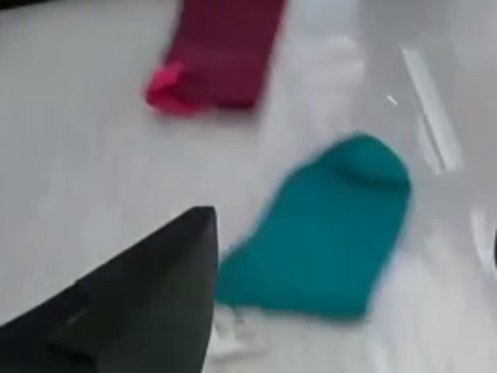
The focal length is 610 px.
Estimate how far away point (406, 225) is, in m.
0.38
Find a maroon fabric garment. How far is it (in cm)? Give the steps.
Pixel: (210, 74)
Opposite edges: (180, 18), (270, 51)
Size in pixels = √((270 - 180)² + (51 - 18)²) = 96 px
Actual size ≈ 7.2 cm
Distance = focal length × actual size / size in pixels = 610 × 7.2 / 96 = 45.8 cm
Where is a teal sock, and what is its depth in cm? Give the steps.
Pixel: (306, 267)
Opposite edges: (284, 309), (358, 135)
Size in pixels = √((358 - 284)² + (309 - 135)²) = 189 px
Actual size ≈ 11.9 cm
Distance = focal length × actual size / size in pixels = 610 × 11.9 / 189 = 38.4 cm
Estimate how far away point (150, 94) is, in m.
0.41
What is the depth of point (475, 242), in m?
0.37
